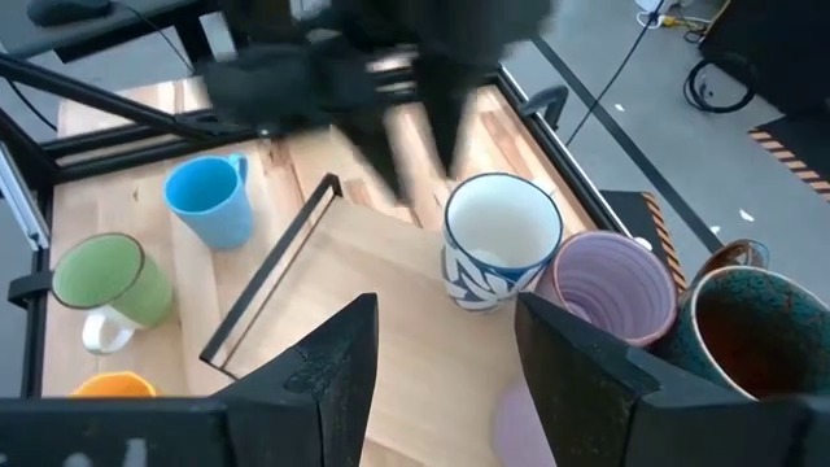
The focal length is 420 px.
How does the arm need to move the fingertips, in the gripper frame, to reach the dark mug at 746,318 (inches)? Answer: 9.4 inches right, then 4.3 inches down, then 6.8 inches forward.
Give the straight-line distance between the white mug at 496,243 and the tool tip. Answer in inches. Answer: 7.7 inches.
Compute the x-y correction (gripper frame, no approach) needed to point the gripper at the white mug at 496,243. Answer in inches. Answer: 1.9 inches right, then 2.1 inches down.
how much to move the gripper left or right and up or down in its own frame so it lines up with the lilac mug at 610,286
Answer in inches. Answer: 5.9 inches right, then 4.0 inches down.
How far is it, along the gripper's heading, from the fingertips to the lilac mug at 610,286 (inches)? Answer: 8.1 inches.
